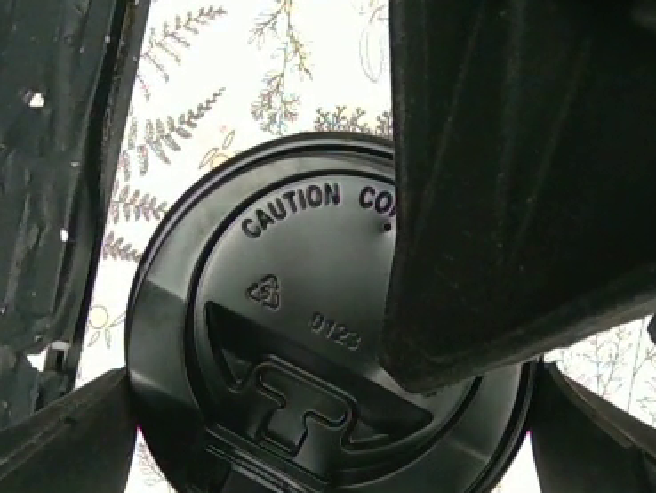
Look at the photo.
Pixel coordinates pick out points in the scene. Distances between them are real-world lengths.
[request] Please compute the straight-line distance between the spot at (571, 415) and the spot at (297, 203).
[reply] About 6.4 centimeters, straight-line.
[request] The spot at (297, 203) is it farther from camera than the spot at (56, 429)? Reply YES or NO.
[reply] YES
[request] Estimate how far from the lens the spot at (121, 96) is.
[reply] I'd estimate 26.7 centimeters.
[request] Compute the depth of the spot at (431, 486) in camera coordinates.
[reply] Maybe 13.6 centimeters.
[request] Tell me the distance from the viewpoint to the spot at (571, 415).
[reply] Its depth is about 12.1 centimeters.
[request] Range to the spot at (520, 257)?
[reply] 9.5 centimeters, roughly.
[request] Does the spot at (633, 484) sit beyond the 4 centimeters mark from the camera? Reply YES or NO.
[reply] YES
